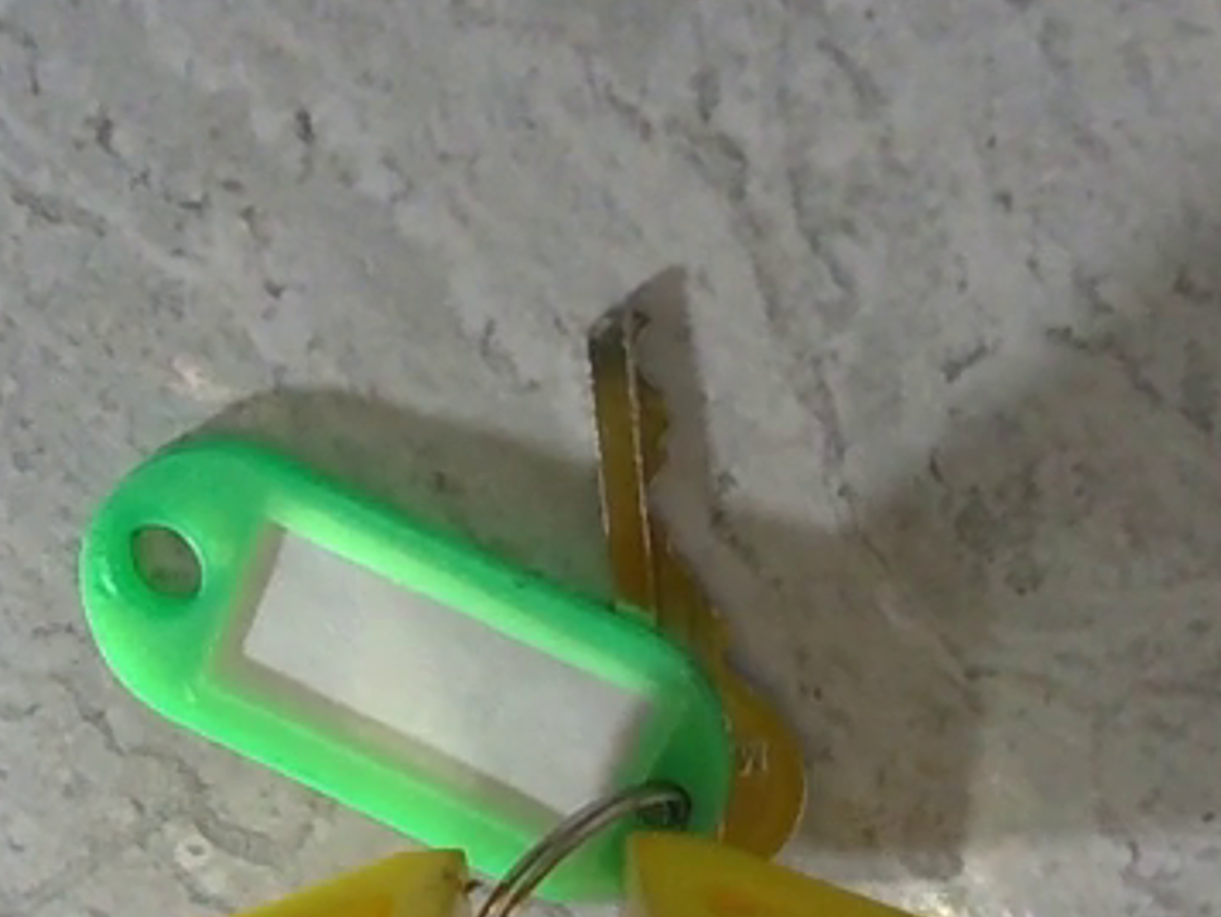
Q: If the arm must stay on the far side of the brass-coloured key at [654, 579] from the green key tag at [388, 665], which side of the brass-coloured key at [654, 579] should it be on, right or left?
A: right
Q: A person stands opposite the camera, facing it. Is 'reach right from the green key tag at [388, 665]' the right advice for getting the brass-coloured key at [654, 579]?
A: no
